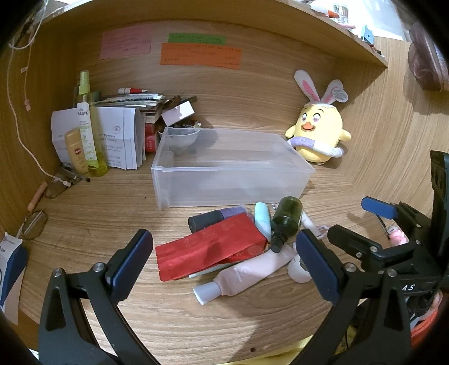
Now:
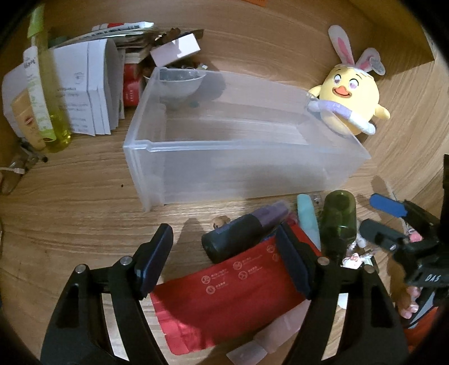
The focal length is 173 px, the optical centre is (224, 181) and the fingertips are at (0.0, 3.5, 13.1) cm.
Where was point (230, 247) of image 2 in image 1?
[202, 225]
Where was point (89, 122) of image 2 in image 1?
[122, 160]
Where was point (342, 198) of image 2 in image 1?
[288, 199]
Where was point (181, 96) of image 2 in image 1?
[183, 146]
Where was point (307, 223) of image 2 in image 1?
[259, 218]
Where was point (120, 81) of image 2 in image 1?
[143, 135]
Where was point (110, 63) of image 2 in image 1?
[137, 123]
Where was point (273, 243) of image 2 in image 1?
[226, 220]
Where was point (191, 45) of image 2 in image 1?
[188, 110]
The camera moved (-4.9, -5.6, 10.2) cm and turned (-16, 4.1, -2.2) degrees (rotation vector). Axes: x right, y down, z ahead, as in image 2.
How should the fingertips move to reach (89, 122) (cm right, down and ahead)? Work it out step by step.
Match in image 1: (122, 160)
Lens distortion: too large to triangulate
Depth ≈ 16.6 cm
Right of the camera ≈ -17.7 cm
Down from the camera ≈ -7.7 cm
From the fingertips = (right, down, depth) - fingertips = (-17.7, -7.7, 16.6) - (0.0, 3.5, 13.1) = (-17.7, -11.2, 3.5) cm
If I closed now, would that point be between the fingertips? no
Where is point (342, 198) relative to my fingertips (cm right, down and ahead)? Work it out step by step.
Match in image 1: (288, 199)
Lens distortion: too large to triangulate
Depth ≈ 15.3 cm
Right of the camera ≈ 12.6 cm
Down from the camera ≈ 1.8 cm
From the fingertips = (right, down, depth) - fingertips = (12.6, 1.8, 15.3) - (0.0, 3.5, 13.1) = (12.6, -1.7, 2.2) cm
If I closed now, would that point be between the fingertips? no
